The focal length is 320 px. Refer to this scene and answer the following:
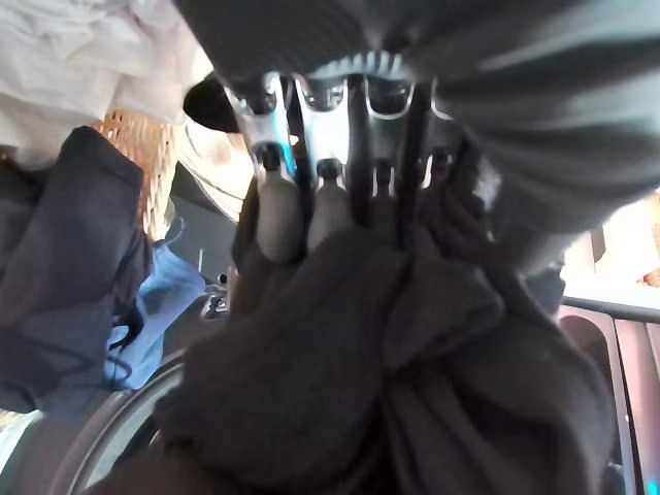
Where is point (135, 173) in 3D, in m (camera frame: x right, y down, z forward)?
(-0.153, -0.070, 0.246)

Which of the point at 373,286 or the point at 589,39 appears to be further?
the point at 373,286

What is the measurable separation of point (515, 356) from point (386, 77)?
0.056m

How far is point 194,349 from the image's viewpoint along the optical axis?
0.062m

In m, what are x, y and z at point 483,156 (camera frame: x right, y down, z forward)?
(0.032, -0.024, 0.071)

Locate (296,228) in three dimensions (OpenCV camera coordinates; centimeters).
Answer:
(-1.0, -0.9, 8.0)

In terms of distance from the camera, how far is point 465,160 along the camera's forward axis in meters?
0.075

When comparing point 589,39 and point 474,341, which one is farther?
point 474,341

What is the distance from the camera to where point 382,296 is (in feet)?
0.212

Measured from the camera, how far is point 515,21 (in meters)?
0.041

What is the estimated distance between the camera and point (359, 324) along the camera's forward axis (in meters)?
0.062

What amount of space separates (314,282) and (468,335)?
3.1 centimetres

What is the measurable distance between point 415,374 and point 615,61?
0.055 m

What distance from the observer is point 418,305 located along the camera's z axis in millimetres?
62

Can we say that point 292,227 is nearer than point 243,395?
No

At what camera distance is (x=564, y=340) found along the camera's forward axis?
6.0 cm

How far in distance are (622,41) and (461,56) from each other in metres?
0.020

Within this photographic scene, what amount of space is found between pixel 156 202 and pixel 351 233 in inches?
11.07

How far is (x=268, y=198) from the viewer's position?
0.081m

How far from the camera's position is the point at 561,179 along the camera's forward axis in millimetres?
60

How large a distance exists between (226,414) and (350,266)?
35 millimetres
